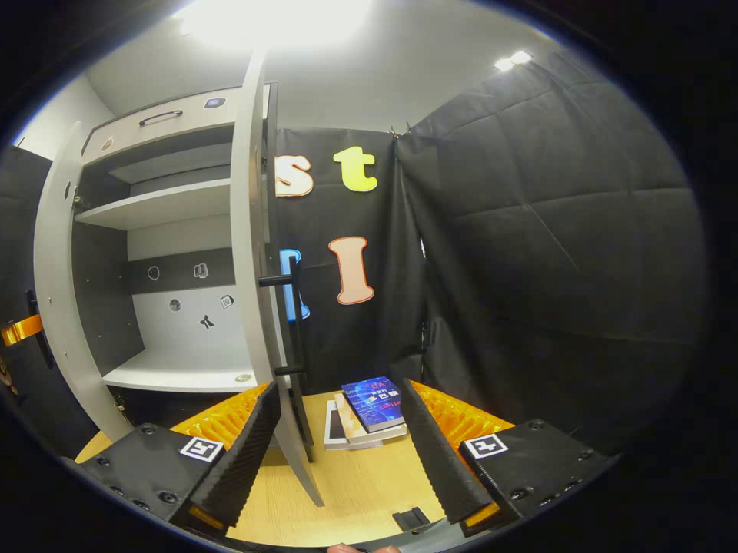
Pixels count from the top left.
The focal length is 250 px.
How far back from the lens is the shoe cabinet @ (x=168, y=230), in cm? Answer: Around 55.8 cm.
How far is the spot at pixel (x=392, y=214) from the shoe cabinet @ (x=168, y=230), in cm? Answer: ~91.5 cm
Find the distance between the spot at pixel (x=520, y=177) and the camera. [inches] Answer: It's about 22.5 in away.
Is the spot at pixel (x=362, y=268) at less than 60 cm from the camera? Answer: no
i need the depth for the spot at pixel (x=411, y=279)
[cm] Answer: 107.6 cm, roughly.
